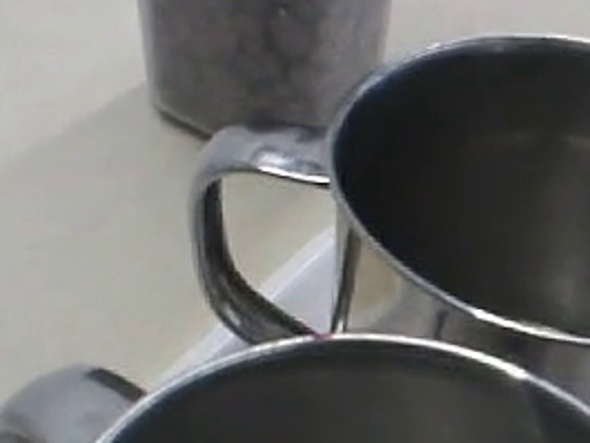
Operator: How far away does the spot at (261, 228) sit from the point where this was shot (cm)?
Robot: about 27.2cm
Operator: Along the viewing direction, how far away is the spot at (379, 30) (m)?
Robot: about 0.292m
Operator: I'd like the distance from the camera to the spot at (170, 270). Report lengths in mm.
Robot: about 261mm
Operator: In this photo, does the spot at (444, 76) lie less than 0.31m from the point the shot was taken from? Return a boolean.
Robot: true
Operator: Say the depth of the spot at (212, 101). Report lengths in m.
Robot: about 0.287m
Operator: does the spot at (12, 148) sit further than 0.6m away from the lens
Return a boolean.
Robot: false
